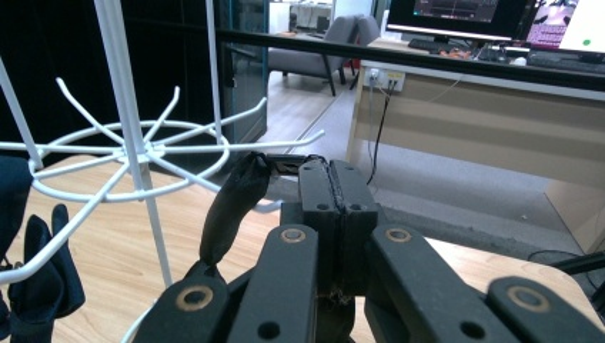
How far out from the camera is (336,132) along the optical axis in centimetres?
234.2

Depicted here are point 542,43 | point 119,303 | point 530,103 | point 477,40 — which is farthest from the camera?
point 477,40

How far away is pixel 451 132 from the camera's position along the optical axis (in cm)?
134.3

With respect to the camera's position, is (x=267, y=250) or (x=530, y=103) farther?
(x=530, y=103)

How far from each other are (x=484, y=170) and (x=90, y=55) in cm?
222.6

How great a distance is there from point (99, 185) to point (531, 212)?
1.932 meters

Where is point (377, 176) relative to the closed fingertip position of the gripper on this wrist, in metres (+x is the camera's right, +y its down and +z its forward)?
(0.447, 0.026, 1.761)

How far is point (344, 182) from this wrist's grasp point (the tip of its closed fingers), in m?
0.019

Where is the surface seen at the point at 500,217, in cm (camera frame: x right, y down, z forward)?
(101.8, 24.0, 158.1)

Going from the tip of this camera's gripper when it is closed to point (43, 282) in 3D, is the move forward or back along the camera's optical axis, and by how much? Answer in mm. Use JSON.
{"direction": "forward", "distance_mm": 20}

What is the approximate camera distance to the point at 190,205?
1.510 feet

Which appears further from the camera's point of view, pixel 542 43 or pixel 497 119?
pixel 542 43

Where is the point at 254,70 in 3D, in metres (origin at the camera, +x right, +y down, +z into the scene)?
(-0.262, -0.559, 1.727)

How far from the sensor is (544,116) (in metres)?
1.206

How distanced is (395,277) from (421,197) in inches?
69.54

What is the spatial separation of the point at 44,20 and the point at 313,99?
2.172 m

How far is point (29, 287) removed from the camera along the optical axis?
0.137 m

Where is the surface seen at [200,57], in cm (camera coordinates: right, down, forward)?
(-42.4, -47.3, 129.3)

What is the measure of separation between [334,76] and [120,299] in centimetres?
352.4

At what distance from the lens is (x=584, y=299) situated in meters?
0.361

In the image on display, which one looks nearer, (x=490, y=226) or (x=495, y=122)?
(x=495, y=122)

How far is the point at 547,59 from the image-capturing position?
4.467 feet

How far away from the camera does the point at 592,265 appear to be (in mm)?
1062

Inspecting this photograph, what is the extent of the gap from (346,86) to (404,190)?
200.3 centimetres

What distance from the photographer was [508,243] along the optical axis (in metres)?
1.418

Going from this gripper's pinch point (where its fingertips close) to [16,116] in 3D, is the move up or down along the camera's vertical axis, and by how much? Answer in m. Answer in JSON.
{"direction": "up", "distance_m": 0.032}

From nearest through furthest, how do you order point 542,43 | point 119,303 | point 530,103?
point 119,303 < point 530,103 < point 542,43
